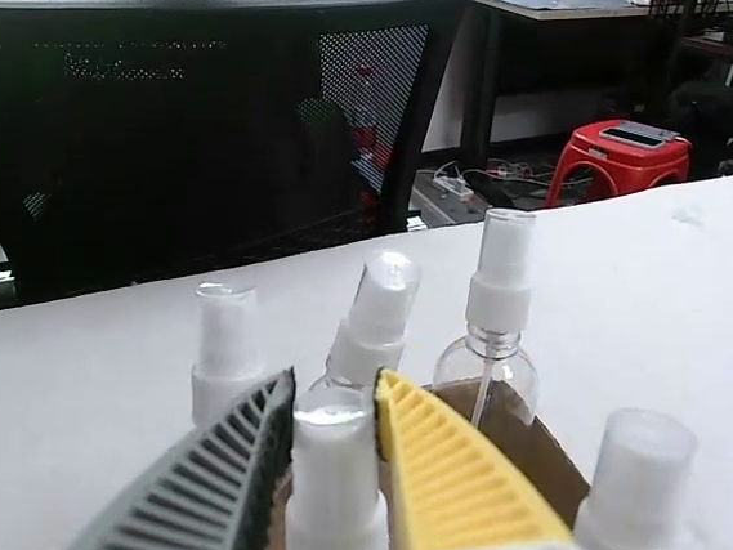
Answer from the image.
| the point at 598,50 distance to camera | 1.885 m |
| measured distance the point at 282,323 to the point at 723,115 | 1.276 m |
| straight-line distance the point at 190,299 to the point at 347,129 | 0.223 m |
